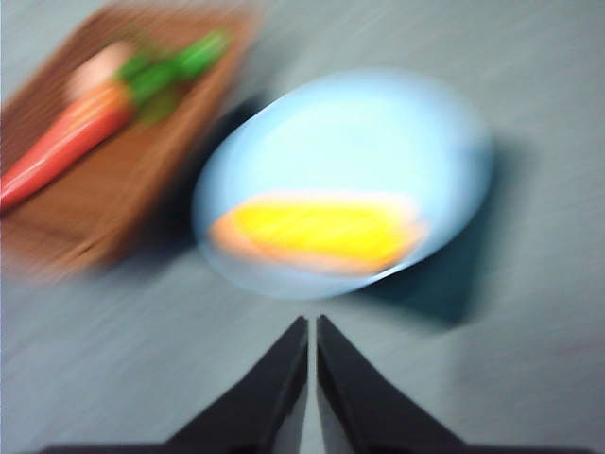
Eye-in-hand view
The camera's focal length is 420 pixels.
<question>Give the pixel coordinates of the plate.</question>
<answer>(359, 123)</answer>
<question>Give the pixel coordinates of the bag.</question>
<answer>Not visible.</answer>
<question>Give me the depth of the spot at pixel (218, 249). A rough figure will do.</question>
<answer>Approximately 34 cm.</answer>
